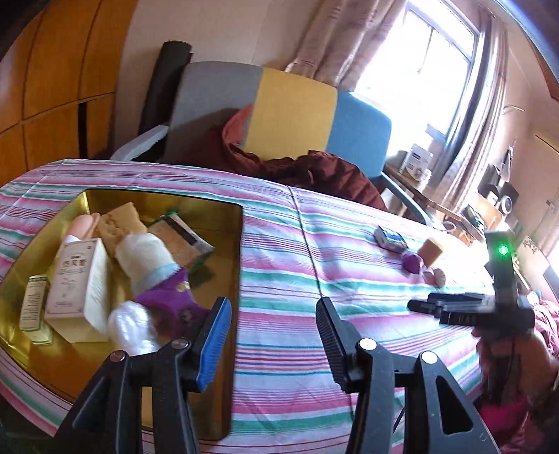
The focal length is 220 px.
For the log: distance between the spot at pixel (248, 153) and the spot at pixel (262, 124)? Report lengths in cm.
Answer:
about 27.5 cm
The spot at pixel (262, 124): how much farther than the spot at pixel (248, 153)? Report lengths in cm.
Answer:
about 17.5 cm
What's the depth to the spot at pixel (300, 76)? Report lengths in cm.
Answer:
about 88.2 cm
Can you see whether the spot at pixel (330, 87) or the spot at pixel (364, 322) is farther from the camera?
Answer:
the spot at pixel (330, 87)
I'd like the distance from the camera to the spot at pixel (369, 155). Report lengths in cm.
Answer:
about 106.5 cm
